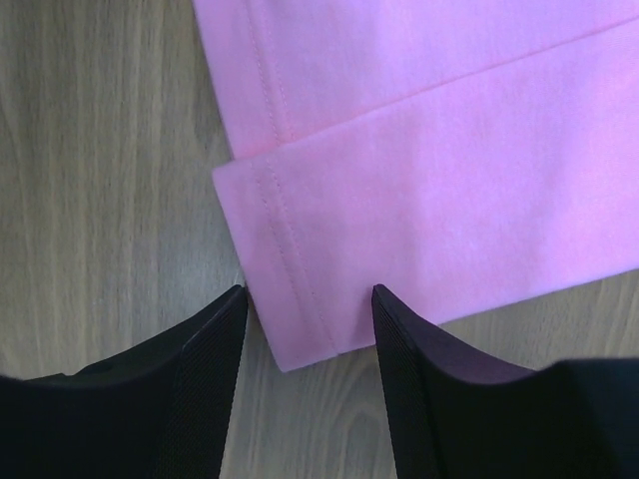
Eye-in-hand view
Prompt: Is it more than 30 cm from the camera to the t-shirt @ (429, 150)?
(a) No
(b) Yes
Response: (a)

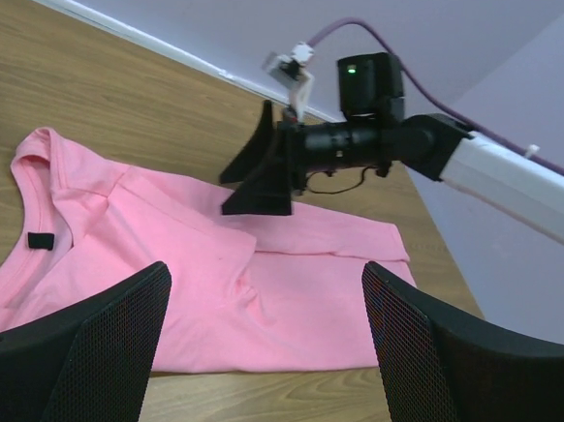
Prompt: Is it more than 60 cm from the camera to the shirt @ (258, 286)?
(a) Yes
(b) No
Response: (b)

